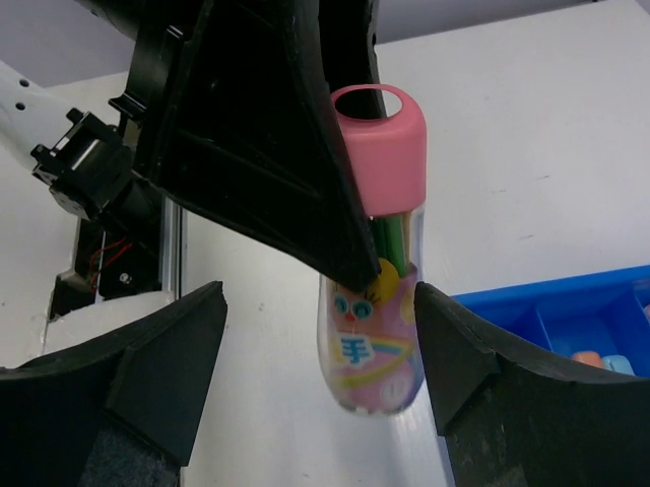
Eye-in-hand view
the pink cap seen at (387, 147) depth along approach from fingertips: 1.1 inches
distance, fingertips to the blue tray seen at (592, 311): 13.3 inches
